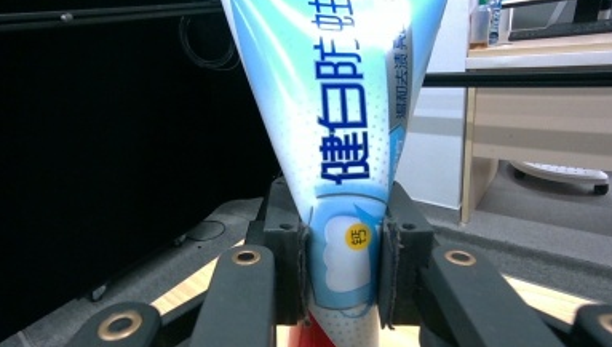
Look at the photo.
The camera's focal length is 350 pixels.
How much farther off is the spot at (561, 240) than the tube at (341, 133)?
about 120.6 centimeters

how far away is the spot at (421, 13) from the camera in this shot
about 8.2 centimeters

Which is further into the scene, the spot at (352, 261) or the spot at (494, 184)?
the spot at (494, 184)

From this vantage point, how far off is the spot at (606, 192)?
about 152.5 centimeters

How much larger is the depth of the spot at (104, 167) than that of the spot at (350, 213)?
about 112.1 centimeters

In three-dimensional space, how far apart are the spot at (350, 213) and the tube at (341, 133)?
about 1.9 centimeters

